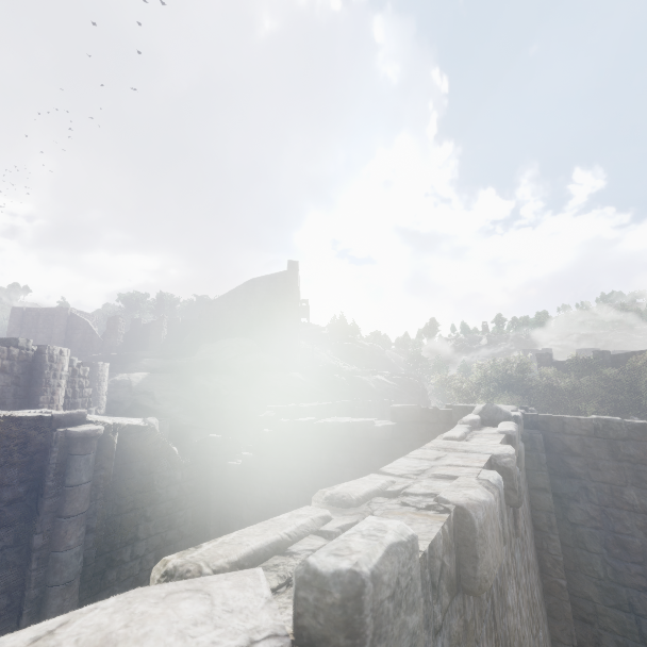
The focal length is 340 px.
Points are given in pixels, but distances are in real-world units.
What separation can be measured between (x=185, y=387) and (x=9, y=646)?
31.7 m

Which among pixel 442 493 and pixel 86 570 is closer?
pixel 442 493

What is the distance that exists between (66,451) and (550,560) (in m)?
10.5

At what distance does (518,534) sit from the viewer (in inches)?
152

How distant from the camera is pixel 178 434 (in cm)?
2620

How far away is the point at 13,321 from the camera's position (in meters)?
36.5

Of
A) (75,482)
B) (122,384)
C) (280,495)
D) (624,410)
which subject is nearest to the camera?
(75,482)

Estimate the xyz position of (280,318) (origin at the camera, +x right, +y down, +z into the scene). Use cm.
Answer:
(-490, -43, 3877)

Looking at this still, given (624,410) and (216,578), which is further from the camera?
(624,410)

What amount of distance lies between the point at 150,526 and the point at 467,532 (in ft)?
36.5

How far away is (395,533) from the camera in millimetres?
948

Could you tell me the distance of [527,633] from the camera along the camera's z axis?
3676mm

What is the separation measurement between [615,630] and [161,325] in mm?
39201

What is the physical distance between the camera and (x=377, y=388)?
3610 cm

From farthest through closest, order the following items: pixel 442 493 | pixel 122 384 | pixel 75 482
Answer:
pixel 122 384 → pixel 75 482 → pixel 442 493

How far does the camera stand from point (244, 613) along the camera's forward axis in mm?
724

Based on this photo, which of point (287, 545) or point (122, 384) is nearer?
point (287, 545)

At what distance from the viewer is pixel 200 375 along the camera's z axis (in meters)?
29.9

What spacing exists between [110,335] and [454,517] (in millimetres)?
42412

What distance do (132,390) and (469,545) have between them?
30807mm

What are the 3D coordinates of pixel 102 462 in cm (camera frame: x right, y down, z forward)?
(-562, 356, 867)

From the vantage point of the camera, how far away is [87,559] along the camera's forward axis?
814cm

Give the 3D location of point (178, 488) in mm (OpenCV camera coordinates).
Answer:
(-4562, 5228, 10679)
